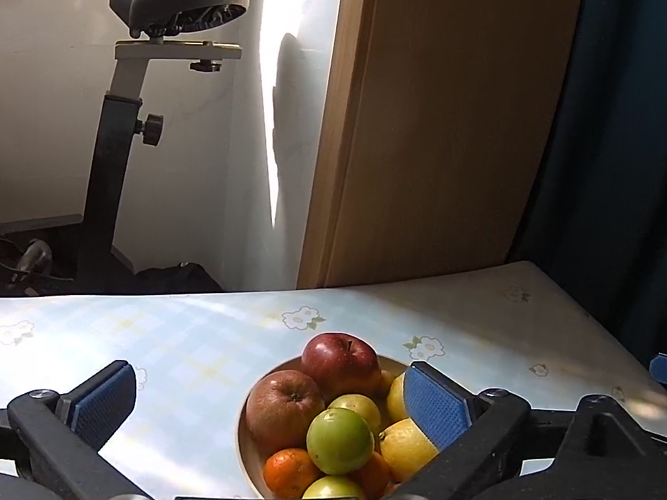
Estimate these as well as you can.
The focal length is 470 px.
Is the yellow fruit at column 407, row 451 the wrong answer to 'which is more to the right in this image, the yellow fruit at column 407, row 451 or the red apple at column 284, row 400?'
no
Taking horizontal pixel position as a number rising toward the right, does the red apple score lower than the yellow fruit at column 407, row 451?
yes
